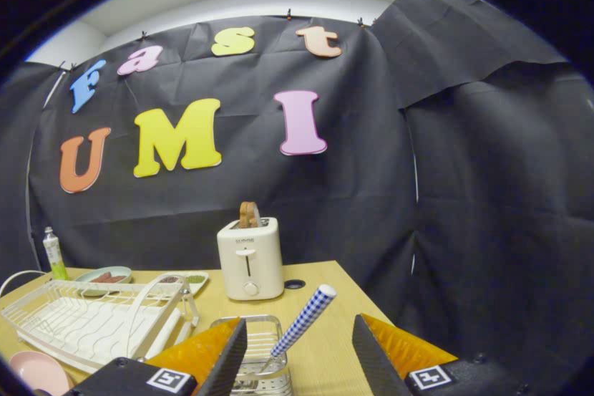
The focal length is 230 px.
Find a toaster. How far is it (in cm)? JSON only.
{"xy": [250, 259], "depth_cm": 42.9}
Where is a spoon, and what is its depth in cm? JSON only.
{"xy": [300, 322], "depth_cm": 15.3}
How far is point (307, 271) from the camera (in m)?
0.618
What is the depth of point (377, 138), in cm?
78.1
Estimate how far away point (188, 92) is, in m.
0.649
